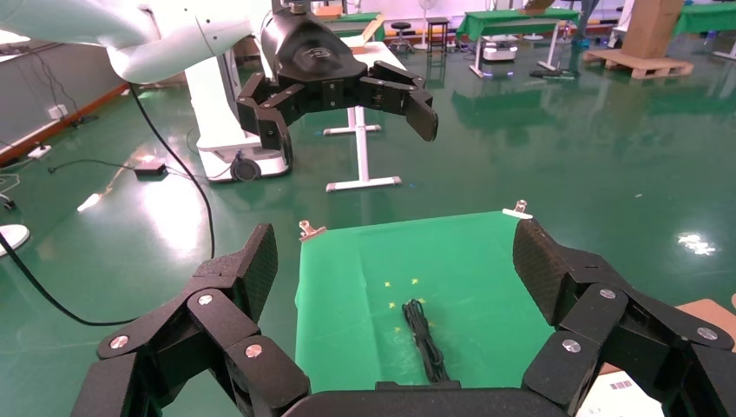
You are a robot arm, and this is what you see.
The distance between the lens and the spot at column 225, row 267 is 11.6 centimeters.
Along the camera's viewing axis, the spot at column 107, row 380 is 7.6 centimeters out.
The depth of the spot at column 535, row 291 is 13.1 centimeters.
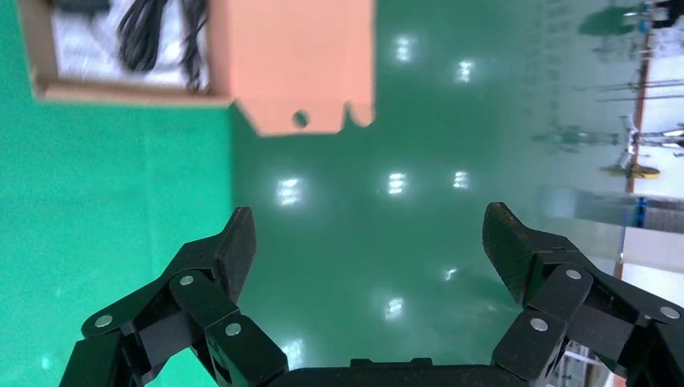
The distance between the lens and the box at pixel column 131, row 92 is 37.8 centimeters.
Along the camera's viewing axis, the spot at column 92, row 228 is 37.2 centimeters out.
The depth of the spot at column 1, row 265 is 32.7 centimeters.
